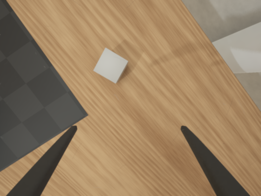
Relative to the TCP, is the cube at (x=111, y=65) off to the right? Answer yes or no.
No.
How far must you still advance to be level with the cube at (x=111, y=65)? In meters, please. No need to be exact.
0.08 meters.
